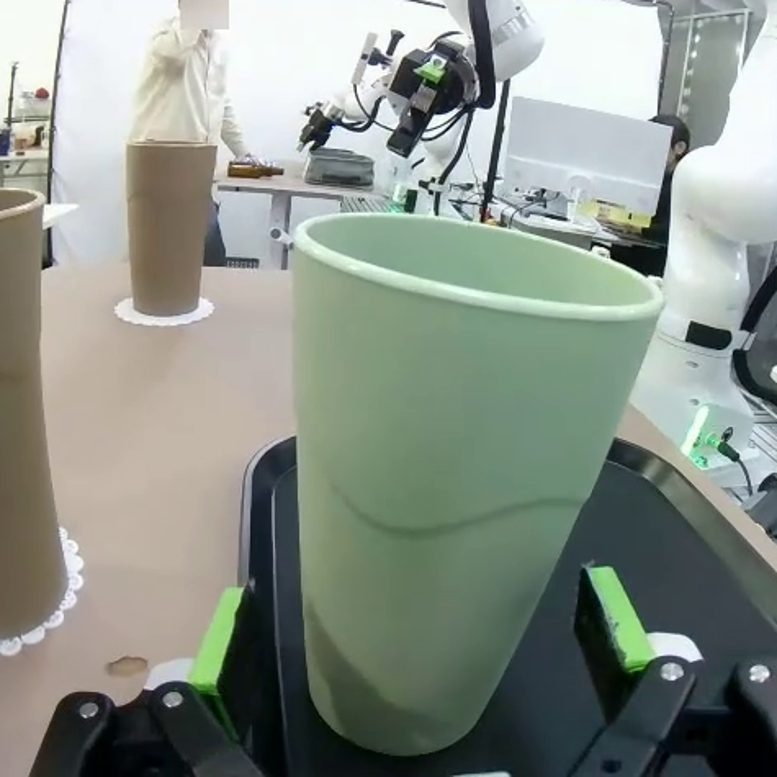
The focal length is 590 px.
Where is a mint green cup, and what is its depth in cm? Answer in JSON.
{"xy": [462, 501], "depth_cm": 11.4}
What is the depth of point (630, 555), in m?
0.29
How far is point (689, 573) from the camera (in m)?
0.28
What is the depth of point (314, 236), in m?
0.13
